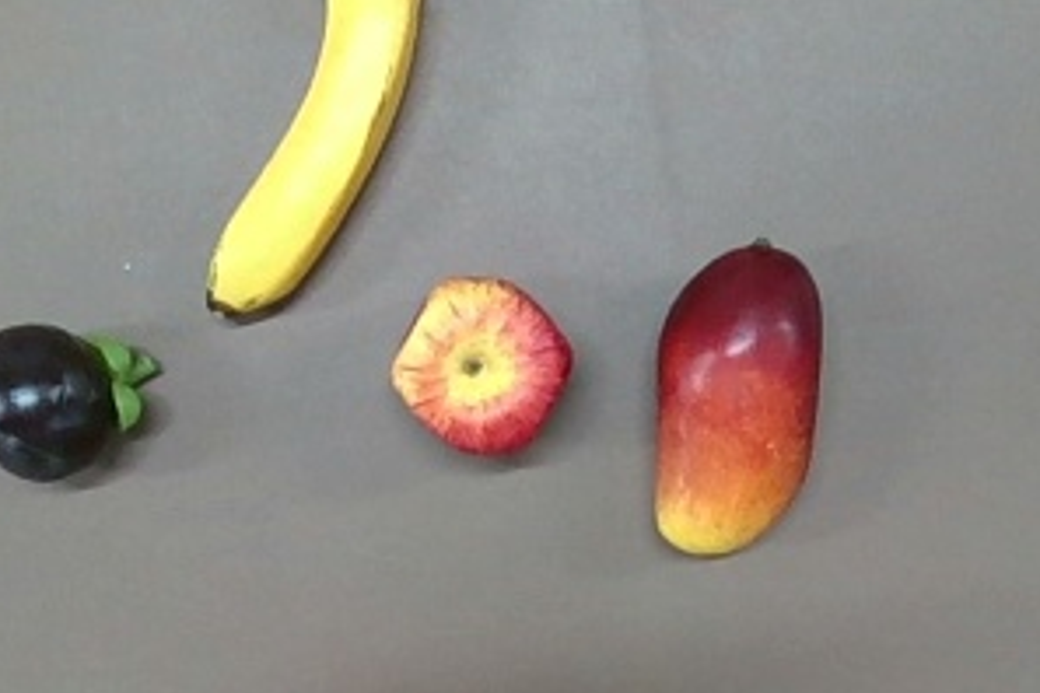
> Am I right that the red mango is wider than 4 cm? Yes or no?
yes
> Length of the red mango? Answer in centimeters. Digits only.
11.6
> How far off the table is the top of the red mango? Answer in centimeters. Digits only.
5.6
